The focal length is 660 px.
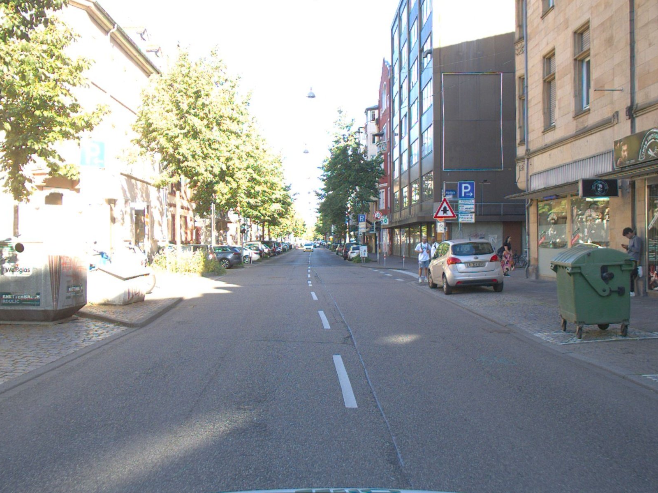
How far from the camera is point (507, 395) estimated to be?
692 centimetres

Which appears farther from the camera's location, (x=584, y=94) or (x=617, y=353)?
(x=584, y=94)

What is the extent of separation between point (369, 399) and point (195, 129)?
27.8 m

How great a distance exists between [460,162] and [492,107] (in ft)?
13.7

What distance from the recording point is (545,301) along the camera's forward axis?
54.5 feet

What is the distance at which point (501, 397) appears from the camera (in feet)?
22.3

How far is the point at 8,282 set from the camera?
39.5 feet

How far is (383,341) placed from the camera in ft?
34.8

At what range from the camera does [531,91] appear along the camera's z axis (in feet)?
82.9

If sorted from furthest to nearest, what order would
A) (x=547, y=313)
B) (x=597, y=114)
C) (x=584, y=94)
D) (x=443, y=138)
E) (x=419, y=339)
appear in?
1. (x=443, y=138)
2. (x=584, y=94)
3. (x=597, y=114)
4. (x=547, y=313)
5. (x=419, y=339)

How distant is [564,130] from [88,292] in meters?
16.1

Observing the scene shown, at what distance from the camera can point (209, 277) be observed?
29.0 meters

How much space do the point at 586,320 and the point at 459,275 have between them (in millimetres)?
8894

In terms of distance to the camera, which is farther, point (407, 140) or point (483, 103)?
point (407, 140)

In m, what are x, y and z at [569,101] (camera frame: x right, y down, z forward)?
(7.78, -4.48, 21.64)

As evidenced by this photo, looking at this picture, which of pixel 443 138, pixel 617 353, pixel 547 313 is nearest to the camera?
pixel 617 353

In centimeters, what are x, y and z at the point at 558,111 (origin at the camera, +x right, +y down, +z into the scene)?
(777, -435, 2264)

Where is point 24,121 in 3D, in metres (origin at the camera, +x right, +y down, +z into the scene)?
(-8.03, -3.13, 17.28)

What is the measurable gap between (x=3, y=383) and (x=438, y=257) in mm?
17052

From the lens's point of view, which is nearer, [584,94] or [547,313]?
[547,313]

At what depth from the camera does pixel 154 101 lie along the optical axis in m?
33.9

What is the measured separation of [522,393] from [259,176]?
53.4 m

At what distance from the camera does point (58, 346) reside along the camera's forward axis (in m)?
9.62
